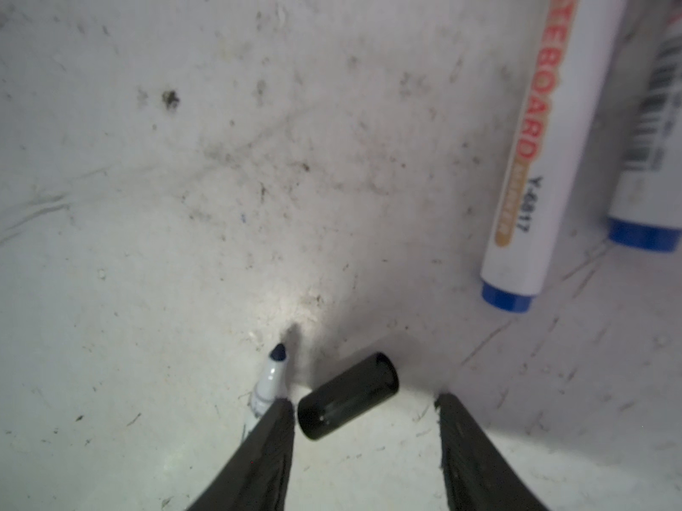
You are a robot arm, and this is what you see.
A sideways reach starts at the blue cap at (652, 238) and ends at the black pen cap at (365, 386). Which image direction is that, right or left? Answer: left
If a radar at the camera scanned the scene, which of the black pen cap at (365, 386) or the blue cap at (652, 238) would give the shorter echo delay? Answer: the blue cap
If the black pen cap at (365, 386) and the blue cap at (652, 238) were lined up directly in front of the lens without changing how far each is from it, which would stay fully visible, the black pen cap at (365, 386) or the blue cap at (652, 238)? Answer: the blue cap
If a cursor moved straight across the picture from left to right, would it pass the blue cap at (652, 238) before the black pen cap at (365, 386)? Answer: no
